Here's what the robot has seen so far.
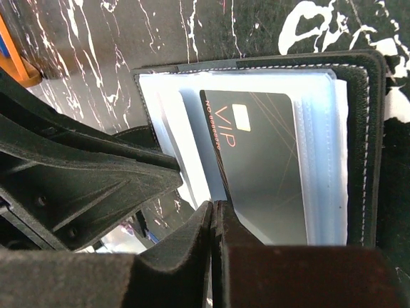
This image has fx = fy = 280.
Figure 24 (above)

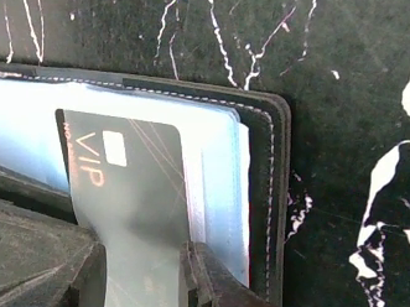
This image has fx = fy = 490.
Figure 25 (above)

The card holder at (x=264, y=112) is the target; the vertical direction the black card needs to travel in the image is up.
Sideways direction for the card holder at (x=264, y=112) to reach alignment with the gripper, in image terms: left.
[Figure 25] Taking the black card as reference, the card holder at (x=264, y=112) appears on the right side in the photo.
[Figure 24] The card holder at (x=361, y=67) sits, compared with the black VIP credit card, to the right in the photo.
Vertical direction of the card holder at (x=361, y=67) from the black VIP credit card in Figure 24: up
